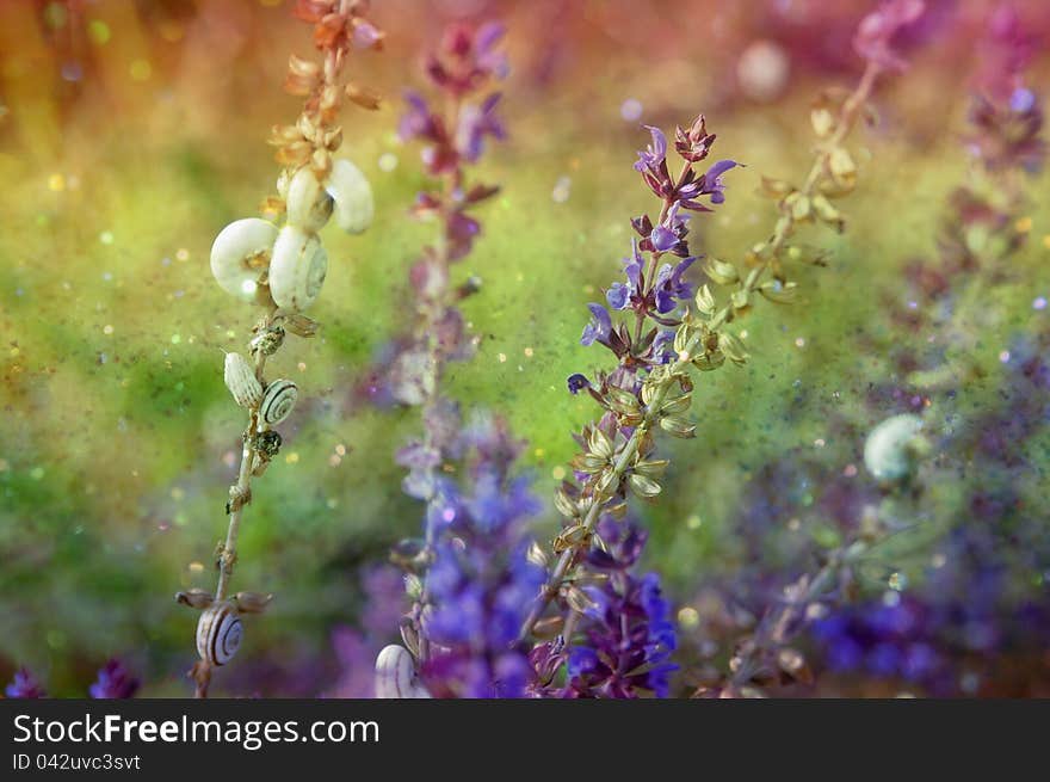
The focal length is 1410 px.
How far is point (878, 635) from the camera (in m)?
0.351
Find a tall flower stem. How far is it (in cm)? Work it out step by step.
Pixel: (696, 343)
Opposite edges: (519, 639), (877, 66)
Size in pixels = √((877 − 519)² + (639 − 66)²) = 676 px
Physical size ≈ 12.2 cm
Distance from the camera = focal length × physical size / size in pixels = 1410 × 12.2 / 676 = 25.4 cm
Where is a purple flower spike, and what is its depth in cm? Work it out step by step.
Pixel: (622, 627)
Opposite edges: (619, 696), (627, 524)
Size in pixels = √((627 − 619)² + (696 − 524)²) = 172 px
Physical size ≈ 3.4 cm
Distance from the camera = focal length × physical size / size in pixels = 1410 × 3.4 / 172 = 27.9 cm
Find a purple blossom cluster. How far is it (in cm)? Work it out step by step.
Pixel: (444, 205)
Opposite edges: (415, 402), (469, 26)
Size in pixels = √((469 − 415)² + (402 − 26)²) = 380 px
Physical size ≈ 7.0 cm
Distance from the camera = focal length × physical size / size in pixels = 1410 × 7.0 / 380 = 26.0 cm
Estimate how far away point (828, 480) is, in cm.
34.5
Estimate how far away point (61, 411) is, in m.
0.340
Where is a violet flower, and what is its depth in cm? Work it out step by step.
Pixel: (480, 573)
Opposite edges: (473, 695), (492, 420)
Size in pixels = √((492 − 473)² + (695 − 420)²) = 276 px
Physical size ≈ 5.6 cm
Distance from the camera = focal length × physical size / size in pixels = 1410 × 5.6 / 276 = 28.6 cm
